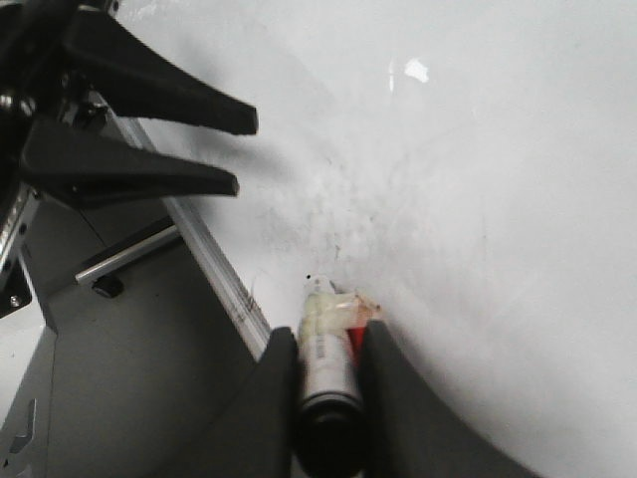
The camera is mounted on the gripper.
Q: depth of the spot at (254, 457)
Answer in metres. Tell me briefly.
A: The z-distance from the camera to the spot at (254, 457) is 0.065m.
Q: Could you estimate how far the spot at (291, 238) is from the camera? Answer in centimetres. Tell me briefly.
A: The z-distance from the camera to the spot at (291, 238) is 27.3cm.
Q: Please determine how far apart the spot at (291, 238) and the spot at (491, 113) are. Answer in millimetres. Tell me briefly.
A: The 3D distance between the spot at (291, 238) and the spot at (491, 113) comes to 126mm.
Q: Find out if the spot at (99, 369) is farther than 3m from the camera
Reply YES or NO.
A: NO
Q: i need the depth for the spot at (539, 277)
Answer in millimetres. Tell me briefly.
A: From where the picture was taken, the spot at (539, 277) is about 186mm away.
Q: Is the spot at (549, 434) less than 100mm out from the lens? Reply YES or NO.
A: NO
